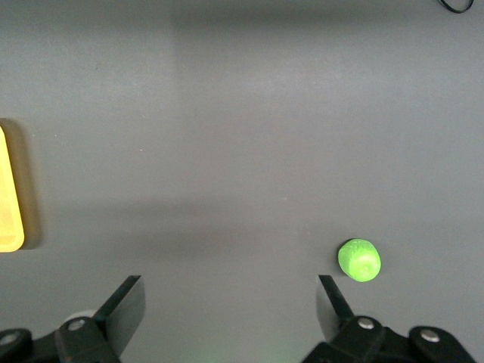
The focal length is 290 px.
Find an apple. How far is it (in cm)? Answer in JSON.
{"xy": [358, 259], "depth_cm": 53.3}
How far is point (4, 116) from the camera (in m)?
0.547
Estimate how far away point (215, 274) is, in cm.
61.2
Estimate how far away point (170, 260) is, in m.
0.606
